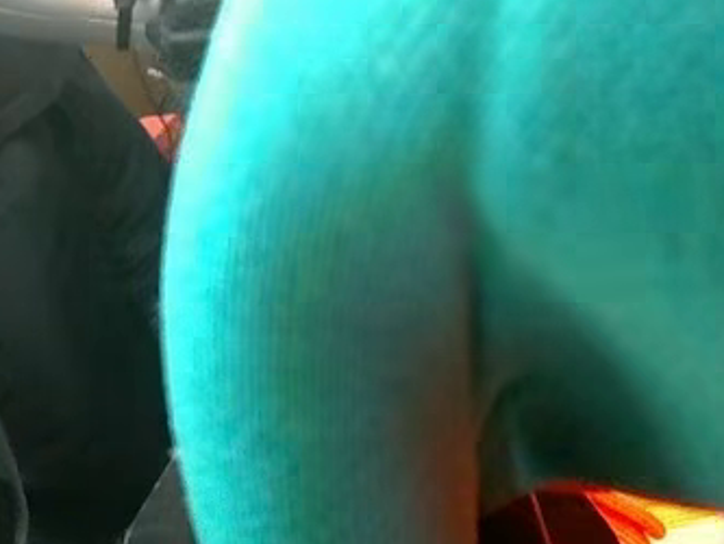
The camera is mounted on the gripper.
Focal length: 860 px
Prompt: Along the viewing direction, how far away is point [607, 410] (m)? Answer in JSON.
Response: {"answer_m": 0.059}

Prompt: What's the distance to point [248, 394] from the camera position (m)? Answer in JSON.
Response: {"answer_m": 0.052}

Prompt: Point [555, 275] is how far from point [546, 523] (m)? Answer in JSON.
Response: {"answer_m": 0.025}

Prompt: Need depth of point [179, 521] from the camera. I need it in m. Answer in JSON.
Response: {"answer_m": 0.068}

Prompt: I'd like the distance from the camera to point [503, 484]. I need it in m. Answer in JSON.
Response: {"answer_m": 0.064}

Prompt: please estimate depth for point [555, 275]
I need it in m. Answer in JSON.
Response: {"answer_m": 0.054}

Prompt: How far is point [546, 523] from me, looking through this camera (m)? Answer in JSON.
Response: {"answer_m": 0.069}

